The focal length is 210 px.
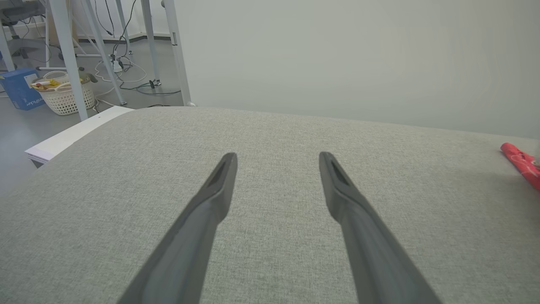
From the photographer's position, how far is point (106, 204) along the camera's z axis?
0.698ft

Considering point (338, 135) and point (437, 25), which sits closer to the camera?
point (338, 135)

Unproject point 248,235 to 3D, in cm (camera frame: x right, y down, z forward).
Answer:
(-2.0, 8.4, 19.0)

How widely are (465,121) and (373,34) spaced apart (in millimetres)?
402

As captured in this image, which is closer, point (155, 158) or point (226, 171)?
point (226, 171)

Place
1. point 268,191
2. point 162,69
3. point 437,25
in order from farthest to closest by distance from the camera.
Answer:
point 162,69, point 437,25, point 268,191

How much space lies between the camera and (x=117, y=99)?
4.061 feet

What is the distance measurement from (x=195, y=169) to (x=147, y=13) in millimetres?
1381

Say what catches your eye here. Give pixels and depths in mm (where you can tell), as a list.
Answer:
- white basket [63,96]: 1001 mm
- blue box [19,88]
- plain grey wall [358,63]: 544 mm
- garment [521,162]

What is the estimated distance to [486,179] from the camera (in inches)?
10.36

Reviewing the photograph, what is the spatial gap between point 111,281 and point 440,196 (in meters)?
0.339

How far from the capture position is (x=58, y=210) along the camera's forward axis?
0.675 feet

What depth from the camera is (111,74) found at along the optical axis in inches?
44.15

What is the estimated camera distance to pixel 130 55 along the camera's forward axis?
6.850ft

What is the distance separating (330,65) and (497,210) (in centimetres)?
45.5

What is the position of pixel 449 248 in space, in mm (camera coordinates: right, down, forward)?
(168, 97, 185)

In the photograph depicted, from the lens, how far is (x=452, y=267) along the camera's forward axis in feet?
0.564

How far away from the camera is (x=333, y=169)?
0.301 ft
